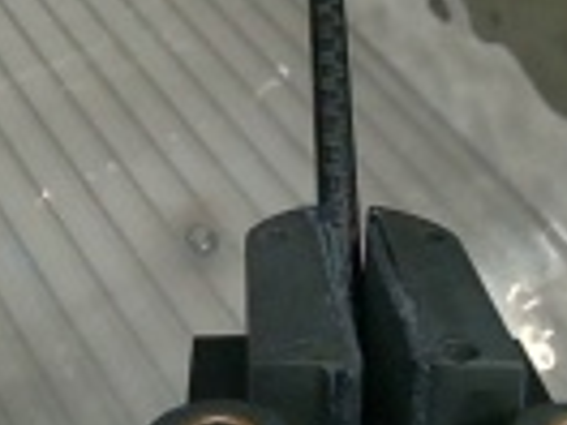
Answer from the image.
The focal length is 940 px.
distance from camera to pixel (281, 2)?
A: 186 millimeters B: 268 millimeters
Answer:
B: 268 millimeters
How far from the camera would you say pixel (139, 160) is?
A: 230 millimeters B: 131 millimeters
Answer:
A: 230 millimeters
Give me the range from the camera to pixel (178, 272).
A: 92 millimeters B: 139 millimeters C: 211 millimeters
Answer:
C: 211 millimeters
